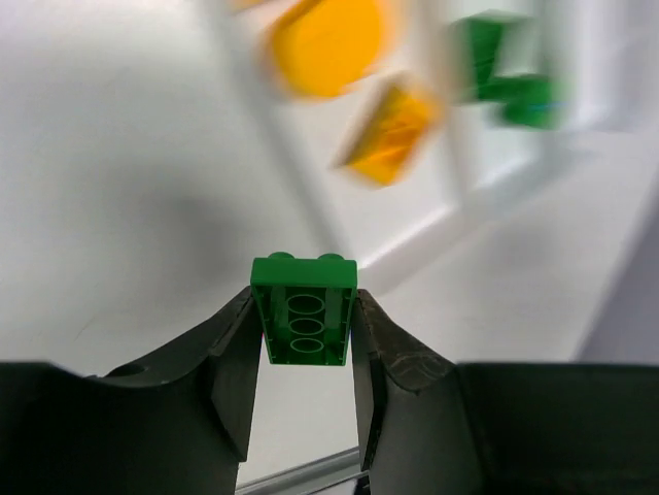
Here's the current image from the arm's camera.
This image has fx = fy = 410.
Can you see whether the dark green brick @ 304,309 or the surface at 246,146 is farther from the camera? The surface at 246,146
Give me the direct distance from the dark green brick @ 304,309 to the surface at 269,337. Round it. 2 centimeters
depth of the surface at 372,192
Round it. 28 centimeters
